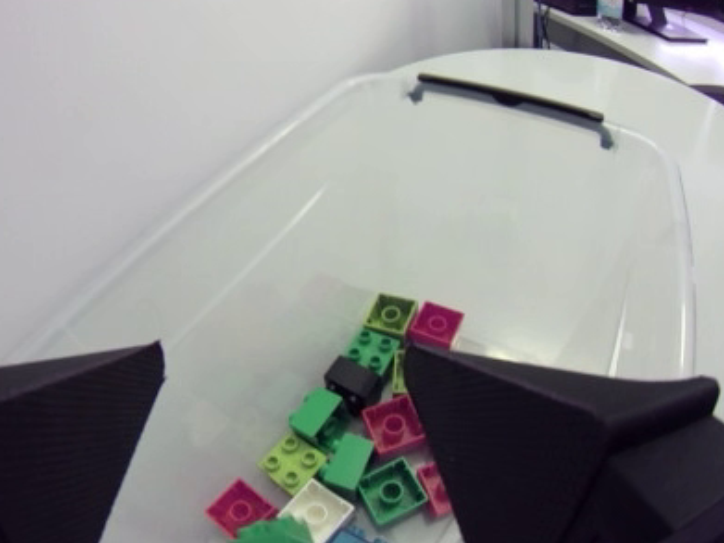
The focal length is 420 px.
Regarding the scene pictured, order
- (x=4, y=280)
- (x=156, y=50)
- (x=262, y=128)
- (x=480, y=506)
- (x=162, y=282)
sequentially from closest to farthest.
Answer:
(x=480, y=506) < (x=162, y=282) < (x=4, y=280) < (x=156, y=50) < (x=262, y=128)

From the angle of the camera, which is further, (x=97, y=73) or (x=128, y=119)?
(x=128, y=119)

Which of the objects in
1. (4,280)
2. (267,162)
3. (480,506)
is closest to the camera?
(480,506)

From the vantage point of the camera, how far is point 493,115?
0.667 feet

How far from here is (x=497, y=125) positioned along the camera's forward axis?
20.6cm

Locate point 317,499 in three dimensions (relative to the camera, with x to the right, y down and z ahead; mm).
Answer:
(-20, 130, 213)

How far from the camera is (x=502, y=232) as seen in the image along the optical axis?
249 millimetres

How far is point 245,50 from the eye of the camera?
0.45 metres

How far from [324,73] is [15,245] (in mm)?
500

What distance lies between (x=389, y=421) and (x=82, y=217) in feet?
1.10

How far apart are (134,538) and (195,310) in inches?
4.60

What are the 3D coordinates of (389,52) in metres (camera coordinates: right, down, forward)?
(0.069, -0.422, 0.743)

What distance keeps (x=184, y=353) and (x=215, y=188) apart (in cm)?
7.8

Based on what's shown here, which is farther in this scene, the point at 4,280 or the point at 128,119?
the point at 128,119

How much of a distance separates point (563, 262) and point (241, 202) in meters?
0.19

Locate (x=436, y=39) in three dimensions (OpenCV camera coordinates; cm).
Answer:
(20.0, -54.6, 89.3)

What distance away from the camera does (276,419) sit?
24.8 centimetres

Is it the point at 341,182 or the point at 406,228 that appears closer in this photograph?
the point at 341,182

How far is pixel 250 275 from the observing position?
0.689 ft

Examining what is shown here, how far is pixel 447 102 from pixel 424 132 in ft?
0.08

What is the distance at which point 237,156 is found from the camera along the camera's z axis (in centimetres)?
50.4

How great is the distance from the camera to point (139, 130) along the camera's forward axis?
1.211 ft

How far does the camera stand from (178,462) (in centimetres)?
18.5
